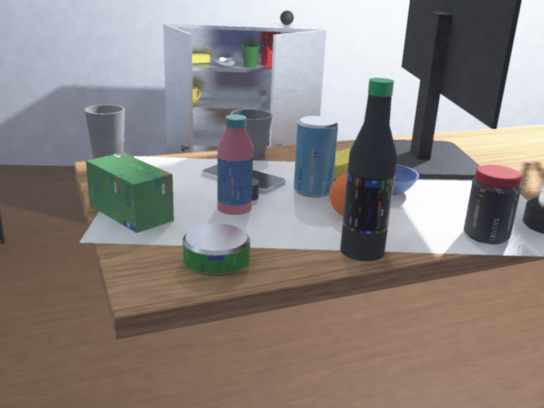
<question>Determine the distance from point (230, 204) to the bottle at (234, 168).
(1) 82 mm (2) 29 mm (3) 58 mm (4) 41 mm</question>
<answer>3</answer>
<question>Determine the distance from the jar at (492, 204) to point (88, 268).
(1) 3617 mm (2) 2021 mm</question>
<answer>2</answer>
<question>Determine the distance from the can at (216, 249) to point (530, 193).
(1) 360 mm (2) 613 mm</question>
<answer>2</answer>
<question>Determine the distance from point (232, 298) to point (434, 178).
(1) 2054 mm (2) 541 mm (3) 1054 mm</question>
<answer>2</answer>
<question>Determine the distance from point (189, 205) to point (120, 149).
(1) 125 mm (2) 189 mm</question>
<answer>2</answer>
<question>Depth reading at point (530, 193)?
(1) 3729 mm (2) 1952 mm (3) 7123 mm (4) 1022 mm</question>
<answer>4</answer>
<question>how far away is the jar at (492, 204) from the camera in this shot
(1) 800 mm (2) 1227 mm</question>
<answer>1</answer>
